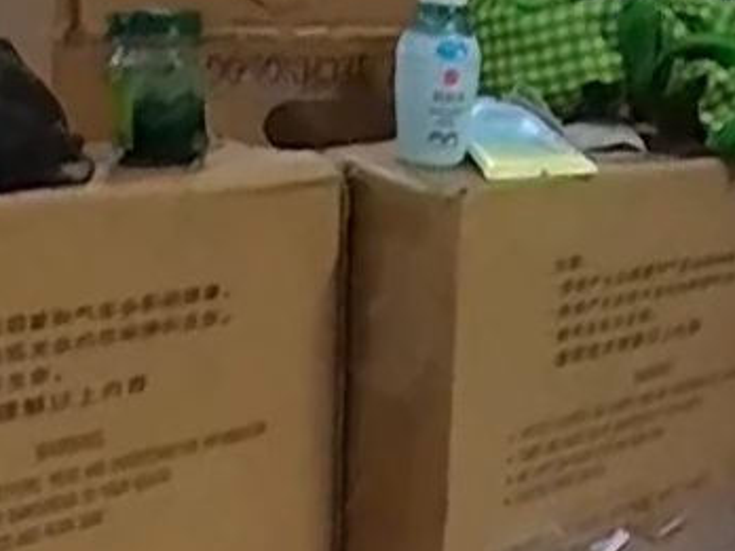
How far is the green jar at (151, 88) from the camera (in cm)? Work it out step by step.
Opposite edges: (151, 9), (161, 166)
Actual size ≈ 6.9 cm
Apparent size = √((161 − 151)² + (166 − 9)²) = 157 px
Focal length ≈ 1380 px
Depth = focal length × actual size ÷ apparent size = 1380 × 6.9 ÷ 157 = 60.6 cm
